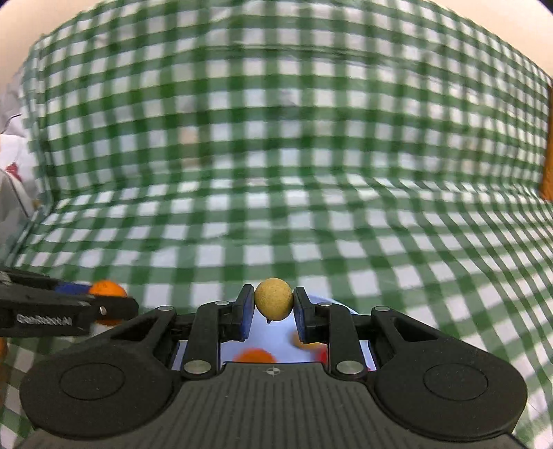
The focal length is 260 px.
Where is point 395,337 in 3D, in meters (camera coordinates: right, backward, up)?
(0.038, -0.069, -0.033)

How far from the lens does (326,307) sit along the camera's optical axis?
0.327ft

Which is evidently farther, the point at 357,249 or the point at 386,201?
the point at 386,201

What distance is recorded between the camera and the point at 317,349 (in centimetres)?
22.6

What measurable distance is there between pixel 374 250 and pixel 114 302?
0.30m

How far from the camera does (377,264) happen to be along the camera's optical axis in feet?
1.01

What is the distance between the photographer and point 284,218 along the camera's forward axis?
1.217ft

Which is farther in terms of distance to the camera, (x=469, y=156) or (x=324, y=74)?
(x=469, y=156)

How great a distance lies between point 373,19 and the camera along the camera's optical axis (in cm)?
33.4

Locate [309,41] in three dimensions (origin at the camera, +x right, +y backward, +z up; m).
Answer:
(0.062, -0.360, 0.330)

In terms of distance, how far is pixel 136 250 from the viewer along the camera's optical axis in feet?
1.05

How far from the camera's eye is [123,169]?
43.0 cm

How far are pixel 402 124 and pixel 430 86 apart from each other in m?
0.11

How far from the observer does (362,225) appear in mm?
368

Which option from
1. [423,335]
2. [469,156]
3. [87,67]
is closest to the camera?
[423,335]

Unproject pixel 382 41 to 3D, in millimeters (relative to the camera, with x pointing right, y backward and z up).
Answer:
(203, -354, 355)

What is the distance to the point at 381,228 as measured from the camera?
1.190 ft

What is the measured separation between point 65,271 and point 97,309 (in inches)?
9.79

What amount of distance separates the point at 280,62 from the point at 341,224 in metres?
0.29

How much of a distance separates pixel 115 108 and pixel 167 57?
0.13 m

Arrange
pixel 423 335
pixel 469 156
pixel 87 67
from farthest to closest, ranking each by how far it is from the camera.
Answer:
pixel 469 156, pixel 87 67, pixel 423 335

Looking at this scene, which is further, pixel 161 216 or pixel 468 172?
pixel 468 172

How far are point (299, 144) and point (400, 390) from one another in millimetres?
448
